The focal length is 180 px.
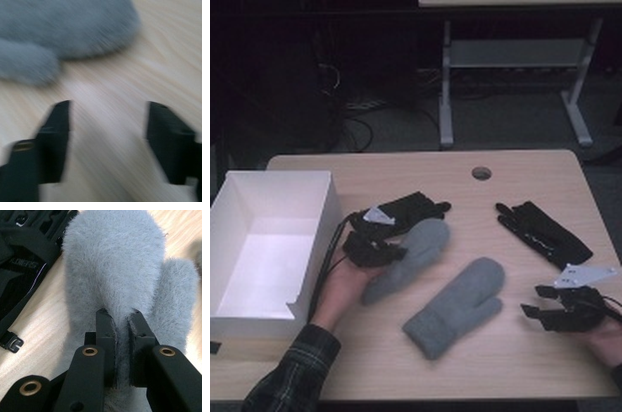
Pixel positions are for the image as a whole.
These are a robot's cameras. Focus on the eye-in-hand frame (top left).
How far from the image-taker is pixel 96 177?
106mm

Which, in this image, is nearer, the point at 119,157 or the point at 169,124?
the point at 169,124

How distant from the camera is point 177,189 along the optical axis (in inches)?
4.09

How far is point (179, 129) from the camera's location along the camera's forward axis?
0.233ft

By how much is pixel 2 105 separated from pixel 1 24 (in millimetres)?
60

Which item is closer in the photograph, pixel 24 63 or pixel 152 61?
pixel 24 63

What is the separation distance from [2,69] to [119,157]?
10.0cm

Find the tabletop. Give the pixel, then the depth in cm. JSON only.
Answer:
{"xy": [110, 66], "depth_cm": 14.9}

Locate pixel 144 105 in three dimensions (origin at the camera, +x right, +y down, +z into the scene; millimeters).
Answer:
(30, 3, 131)

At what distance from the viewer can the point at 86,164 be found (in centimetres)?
11.0

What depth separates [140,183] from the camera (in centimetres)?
10.5

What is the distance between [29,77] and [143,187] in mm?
103

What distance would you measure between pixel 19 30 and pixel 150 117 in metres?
0.112

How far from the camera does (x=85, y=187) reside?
0.103 m

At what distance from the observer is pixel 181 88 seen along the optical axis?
13.9 cm

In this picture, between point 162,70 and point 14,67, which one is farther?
point 162,70

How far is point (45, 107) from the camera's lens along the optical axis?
0.423 feet

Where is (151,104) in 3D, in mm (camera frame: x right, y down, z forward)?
(24, 2, 91)
